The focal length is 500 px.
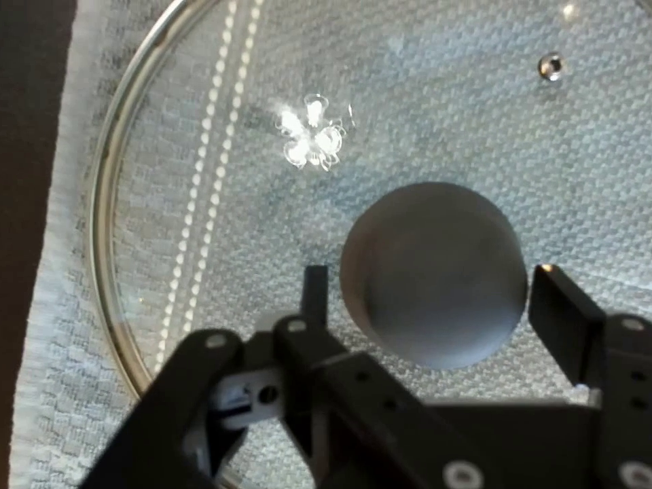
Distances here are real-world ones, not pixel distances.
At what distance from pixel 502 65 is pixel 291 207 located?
10.1cm

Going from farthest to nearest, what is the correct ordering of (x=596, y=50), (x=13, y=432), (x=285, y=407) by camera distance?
(x=13, y=432) → (x=596, y=50) → (x=285, y=407)

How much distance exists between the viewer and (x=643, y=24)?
190 mm

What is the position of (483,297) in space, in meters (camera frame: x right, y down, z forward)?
(0.051, 0.017, 0.159)

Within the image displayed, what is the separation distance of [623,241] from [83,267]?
227mm

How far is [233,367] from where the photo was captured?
109mm

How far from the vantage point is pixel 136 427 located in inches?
3.47

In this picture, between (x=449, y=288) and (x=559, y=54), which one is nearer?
(x=449, y=288)

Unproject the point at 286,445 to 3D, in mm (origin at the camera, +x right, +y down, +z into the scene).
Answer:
(-18, 92, 228)

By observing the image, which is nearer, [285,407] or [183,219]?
[285,407]

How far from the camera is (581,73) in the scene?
7.62 inches

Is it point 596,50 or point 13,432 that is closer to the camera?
point 596,50

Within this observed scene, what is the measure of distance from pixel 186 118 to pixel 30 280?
0.335ft

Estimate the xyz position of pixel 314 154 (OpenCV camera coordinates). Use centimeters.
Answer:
(-0.5, -3.7, 20.4)

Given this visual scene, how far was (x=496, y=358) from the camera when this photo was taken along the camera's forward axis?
21.5 cm

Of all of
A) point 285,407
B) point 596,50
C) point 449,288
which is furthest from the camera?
point 596,50

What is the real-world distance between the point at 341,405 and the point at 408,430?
0.56 inches

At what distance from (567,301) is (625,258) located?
0.088 m

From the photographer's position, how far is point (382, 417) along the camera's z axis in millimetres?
83

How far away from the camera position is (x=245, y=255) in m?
0.213

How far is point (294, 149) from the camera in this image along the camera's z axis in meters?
0.204

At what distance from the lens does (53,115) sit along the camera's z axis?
0.697 ft

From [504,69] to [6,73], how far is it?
20.3 centimetres
